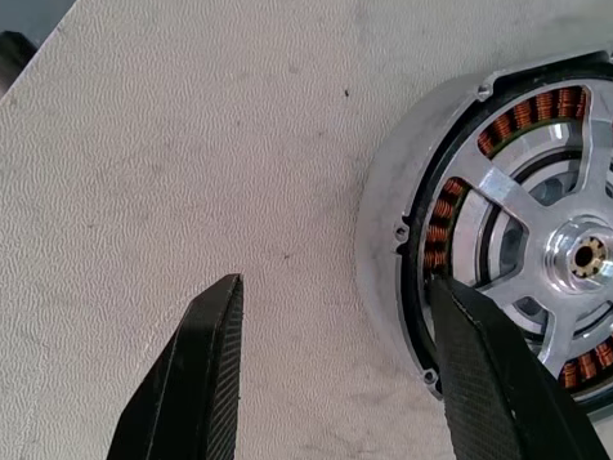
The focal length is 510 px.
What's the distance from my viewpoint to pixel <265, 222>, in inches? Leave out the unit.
5.4
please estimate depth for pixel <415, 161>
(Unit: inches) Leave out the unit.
4.5
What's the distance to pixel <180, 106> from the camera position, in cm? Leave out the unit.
12.7
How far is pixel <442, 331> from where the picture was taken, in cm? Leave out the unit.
9.7
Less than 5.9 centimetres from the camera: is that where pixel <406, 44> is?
no
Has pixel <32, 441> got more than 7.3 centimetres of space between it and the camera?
yes
